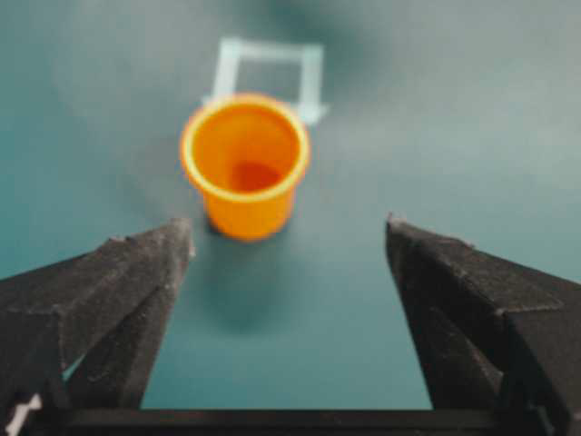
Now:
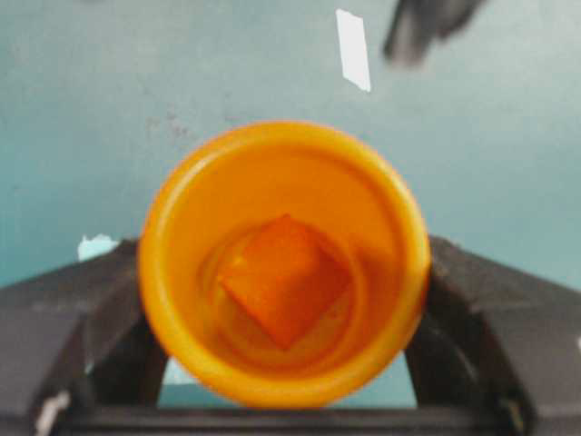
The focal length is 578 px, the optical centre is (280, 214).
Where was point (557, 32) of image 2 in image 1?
out of view
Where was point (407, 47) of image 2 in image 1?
out of view
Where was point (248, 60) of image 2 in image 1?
out of view
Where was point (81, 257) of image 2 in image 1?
[223, 51]
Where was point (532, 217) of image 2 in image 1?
[498, 57]
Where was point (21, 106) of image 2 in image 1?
out of view
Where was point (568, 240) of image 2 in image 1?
[520, 70]
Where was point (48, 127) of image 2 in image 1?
out of view
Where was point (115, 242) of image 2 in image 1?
[245, 45]
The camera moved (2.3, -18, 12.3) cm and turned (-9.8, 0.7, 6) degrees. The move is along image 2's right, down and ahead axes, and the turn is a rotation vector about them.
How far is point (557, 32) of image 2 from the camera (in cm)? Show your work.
Match in image 1: out of view, so can't triangulate
Depth by eye: about 25.0 cm
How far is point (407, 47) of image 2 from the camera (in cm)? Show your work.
Match in image 1: out of view, so can't triangulate
Depth by eye: about 24.6 cm
